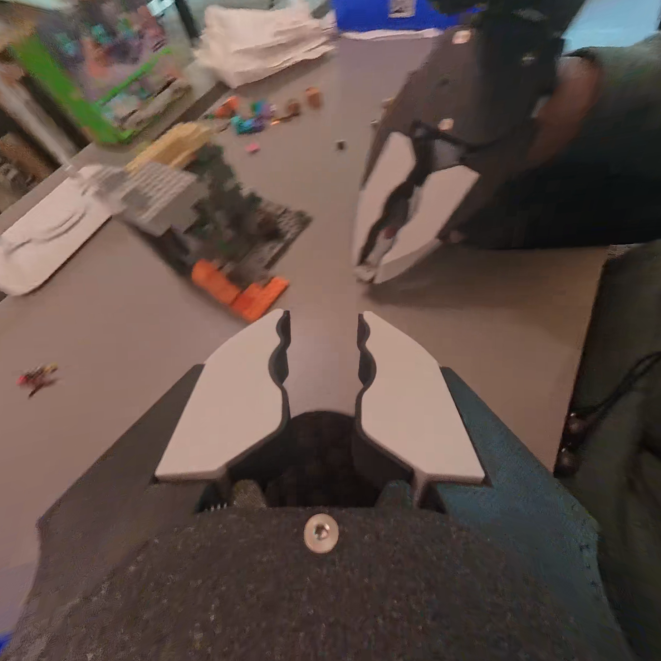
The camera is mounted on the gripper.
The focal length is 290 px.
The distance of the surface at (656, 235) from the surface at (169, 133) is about 38.7 cm.
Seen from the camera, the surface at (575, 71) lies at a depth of 17.3 cm.
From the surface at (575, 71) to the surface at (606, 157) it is 5.8 cm.
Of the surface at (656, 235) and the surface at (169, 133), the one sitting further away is the surface at (169, 133).
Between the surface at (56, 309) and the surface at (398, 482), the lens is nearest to the surface at (398, 482).
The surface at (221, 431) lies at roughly 7.0 cm from the camera.
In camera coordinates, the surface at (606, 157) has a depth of 19.5 cm.
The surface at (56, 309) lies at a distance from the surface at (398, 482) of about 41.3 cm.
